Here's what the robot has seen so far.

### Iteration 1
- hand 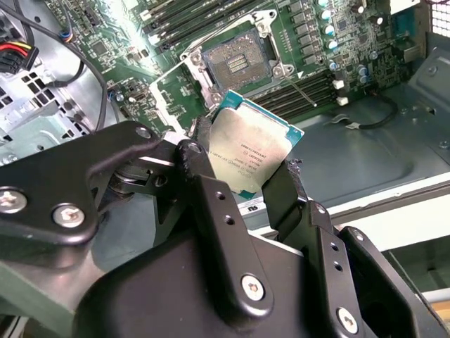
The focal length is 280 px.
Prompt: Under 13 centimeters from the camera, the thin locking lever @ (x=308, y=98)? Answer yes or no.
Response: no

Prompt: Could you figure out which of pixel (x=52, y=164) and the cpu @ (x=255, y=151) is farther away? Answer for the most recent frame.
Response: the cpu @ (x=255, y=151)

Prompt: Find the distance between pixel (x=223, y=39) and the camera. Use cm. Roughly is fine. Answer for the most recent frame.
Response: about 27 centimeters


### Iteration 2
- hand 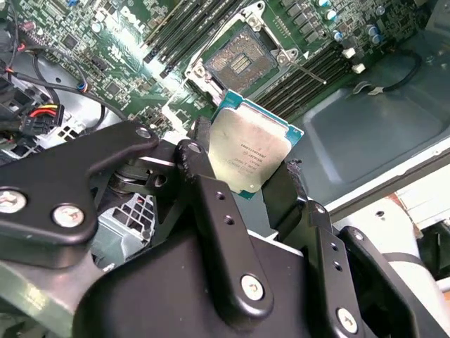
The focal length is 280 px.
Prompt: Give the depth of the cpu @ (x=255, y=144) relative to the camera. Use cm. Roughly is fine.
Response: about 14 centimeters

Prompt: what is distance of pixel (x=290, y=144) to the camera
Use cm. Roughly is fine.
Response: about 14 centimeters

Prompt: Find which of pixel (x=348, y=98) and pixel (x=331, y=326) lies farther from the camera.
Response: pixel (x=348, y=98)


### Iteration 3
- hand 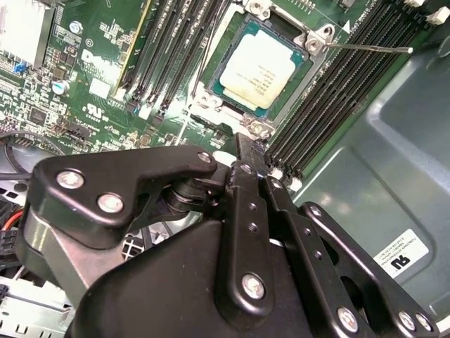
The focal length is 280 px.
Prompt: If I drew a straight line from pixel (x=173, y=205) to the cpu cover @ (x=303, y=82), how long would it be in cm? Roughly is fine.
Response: about 15 centimeters

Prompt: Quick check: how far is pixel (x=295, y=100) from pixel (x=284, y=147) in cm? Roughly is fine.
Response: about 4 centimeters

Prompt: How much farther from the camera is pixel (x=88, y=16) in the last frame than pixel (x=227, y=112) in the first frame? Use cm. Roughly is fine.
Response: 5 centimeters

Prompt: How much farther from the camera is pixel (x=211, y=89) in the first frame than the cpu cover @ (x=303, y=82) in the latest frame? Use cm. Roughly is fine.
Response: 9 centimeters


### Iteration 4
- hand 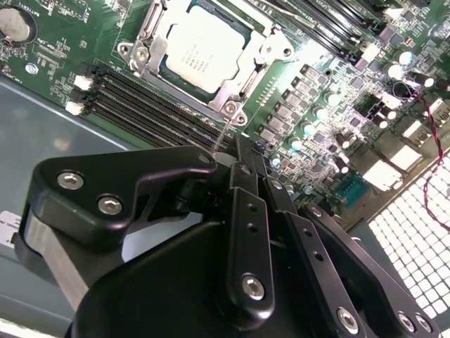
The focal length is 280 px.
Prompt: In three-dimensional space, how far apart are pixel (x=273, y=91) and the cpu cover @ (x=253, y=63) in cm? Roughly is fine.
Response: about 3 centimeters

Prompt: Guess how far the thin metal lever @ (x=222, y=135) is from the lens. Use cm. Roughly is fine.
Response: about 21 centimeters

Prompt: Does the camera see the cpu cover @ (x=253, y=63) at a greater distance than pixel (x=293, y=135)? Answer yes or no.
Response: no

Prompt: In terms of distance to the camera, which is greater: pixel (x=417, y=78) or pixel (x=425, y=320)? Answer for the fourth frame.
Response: pixel (x=417, y=78)

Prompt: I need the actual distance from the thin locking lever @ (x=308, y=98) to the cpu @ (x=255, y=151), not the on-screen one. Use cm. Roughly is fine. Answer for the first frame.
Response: about 19 centimeters

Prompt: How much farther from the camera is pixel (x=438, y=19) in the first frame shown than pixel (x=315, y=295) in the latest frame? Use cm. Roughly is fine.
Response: 15 centimeters

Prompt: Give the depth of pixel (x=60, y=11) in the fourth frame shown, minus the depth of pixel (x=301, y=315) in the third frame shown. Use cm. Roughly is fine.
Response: 11 centimeters

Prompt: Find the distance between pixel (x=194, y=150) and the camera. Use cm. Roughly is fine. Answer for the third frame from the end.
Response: about 11 centimeters

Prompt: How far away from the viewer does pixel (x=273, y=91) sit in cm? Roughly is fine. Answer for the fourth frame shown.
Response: about 20 centimeters

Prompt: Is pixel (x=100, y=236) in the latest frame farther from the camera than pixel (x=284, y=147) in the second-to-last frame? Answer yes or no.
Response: no

